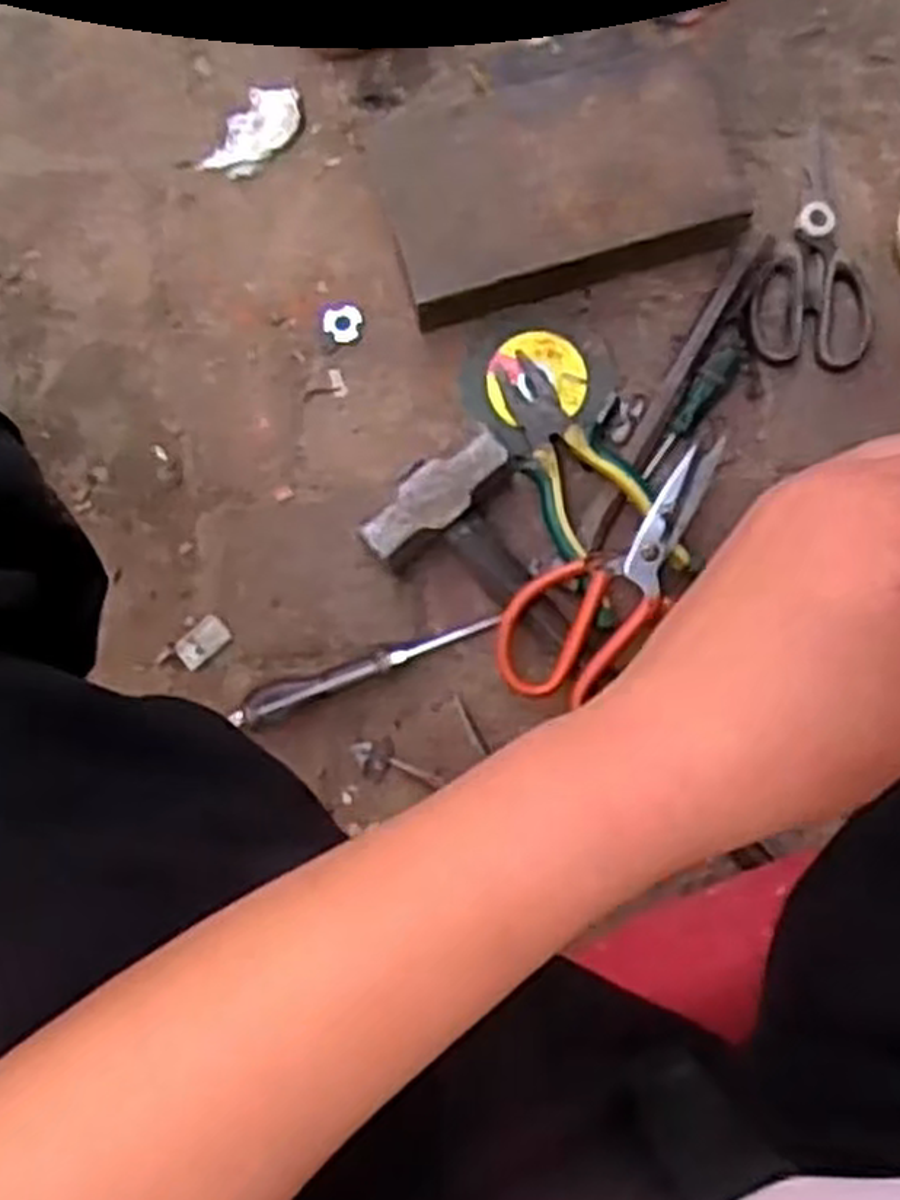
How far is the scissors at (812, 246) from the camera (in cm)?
75.6
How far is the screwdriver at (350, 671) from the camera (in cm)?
74.0
